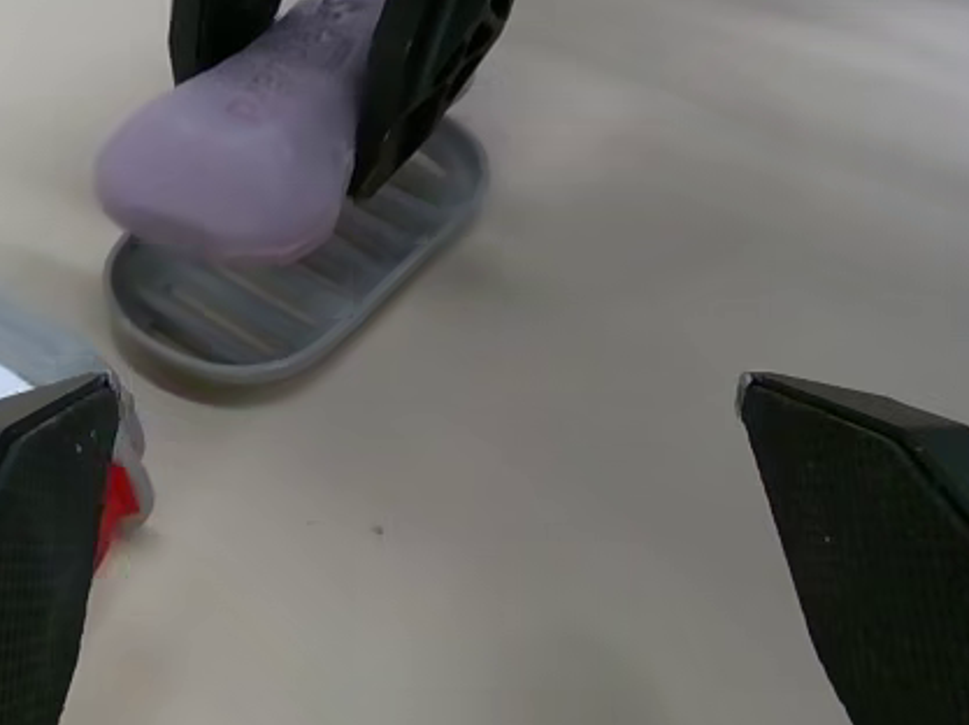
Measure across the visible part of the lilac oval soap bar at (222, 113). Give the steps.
True size ≈ 3.6 cm
Edges: (151, 101), (355, 136)
Size in pixels = sqrt((355 - 151)^2 + (136 - 101)^2) = 207 px
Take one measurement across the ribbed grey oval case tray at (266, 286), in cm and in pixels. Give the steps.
True size ≈ 8.0 cm
Edges: (121, 339), (479, 210)
Size in pixels = sqrt((479 - 121)^2 + (339 - 210)^2) = 381 px
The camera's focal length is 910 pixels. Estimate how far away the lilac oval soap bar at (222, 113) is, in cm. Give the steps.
Distance from the camera = focal length * true size / size in pixels = 910 * 3.6 / 207 = 15.8 cm
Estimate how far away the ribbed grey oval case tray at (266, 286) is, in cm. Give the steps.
Distance from the camera = focal length * true size / size in pixels = 910 * 8.0 / 381 = 19.1 cm
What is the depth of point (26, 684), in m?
0.073
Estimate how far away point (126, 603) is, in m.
0.139
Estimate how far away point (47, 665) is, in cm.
7.8
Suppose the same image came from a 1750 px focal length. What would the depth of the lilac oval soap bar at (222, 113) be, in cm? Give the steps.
Distance from the camera = focal length * true size / size in pixels = 1750 * 3.6 / 207 = 30.4 cm
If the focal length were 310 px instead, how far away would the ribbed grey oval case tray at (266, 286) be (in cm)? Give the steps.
Distance from the camera = focal length * true size / size in pixels = 310 * 8.0 / 381 = 6.5 cm
